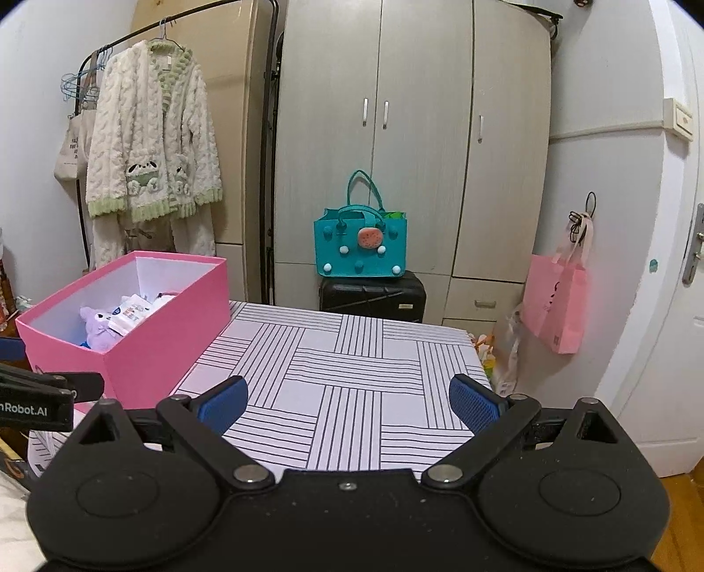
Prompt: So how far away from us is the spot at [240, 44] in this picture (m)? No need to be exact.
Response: About 0.98 m from the camera.

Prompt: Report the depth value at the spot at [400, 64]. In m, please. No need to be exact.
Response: Approximately 0.93 m.

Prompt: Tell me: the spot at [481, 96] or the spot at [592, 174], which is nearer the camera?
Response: It looks like the spot at [592, 174] is nearer.

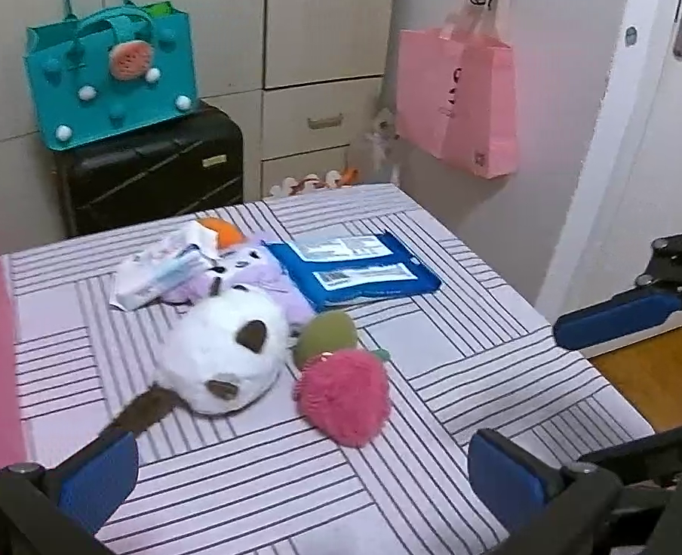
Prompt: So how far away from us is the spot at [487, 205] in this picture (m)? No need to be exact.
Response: About 1.19 m from the camera.

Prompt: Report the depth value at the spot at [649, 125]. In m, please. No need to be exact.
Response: Approximately 0.93 m.

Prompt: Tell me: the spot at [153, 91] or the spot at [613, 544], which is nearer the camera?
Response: It looks like the spot at [613, 544] is nearer.

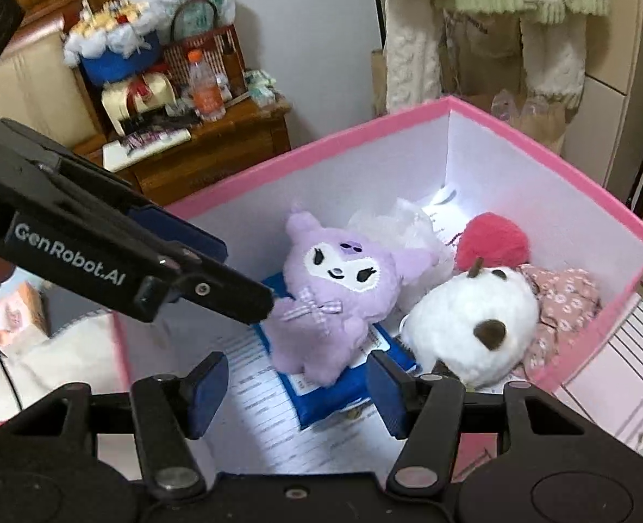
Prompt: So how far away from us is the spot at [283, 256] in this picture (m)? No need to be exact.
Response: About 0.32 m from the camera.

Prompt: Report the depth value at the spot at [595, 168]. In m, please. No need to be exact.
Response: Approximately 0.96 m.

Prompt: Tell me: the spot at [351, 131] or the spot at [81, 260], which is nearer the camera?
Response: It looks like the spot at [81, 260] is nearer.

